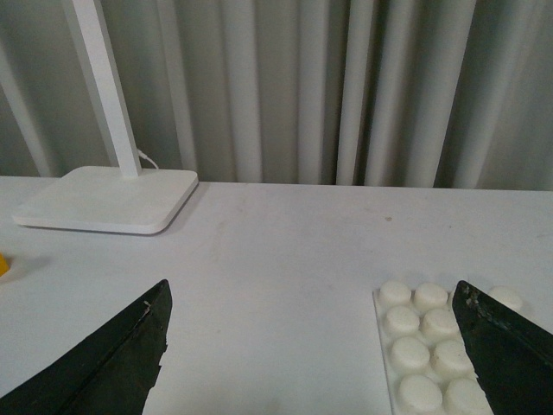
> What distance is the yellow block from the robot's fingertips? [mm]
The fingertips are 396 millimetres from the yellow block.
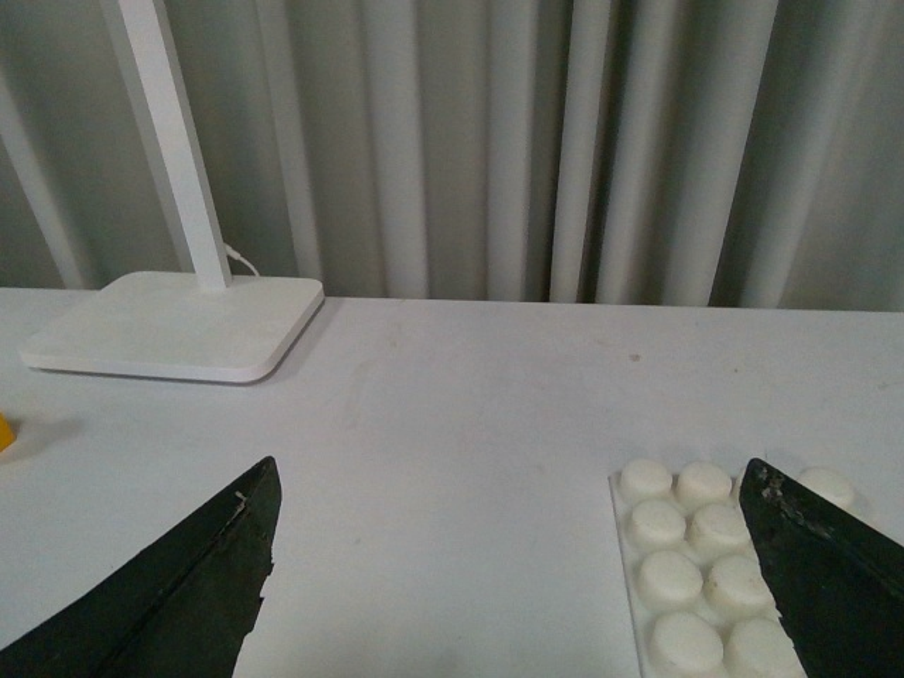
> What distance is the yellow block from the robot's fingertips? [mm]
The fingertips are 396 millimetres from the yellow block.
